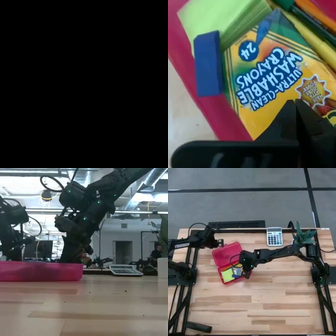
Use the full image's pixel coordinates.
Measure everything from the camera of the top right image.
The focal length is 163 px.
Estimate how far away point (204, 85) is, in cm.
12.5
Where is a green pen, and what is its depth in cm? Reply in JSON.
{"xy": [329, 37], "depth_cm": 13.6}
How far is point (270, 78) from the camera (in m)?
0.12
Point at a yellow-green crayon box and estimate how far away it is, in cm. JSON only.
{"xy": [283, 82], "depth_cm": 12.1}
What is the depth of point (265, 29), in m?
0.13
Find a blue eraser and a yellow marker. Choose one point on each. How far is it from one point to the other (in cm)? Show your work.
Blue eraser: pixel (208, 62), depth ≈ 12.6 cm
Yellow marker: pixel (334, 62), depth ≈ 13.2 cm
Difference across the image ≈ 10.0 cm
Depth difference = 13.2 - 12.6 = 0.6 cm
Total distance = sqrt(difference across the image^2 + depth difference^2) = sqrt(10.0^2 + 0.6^2) = 10.0 cm
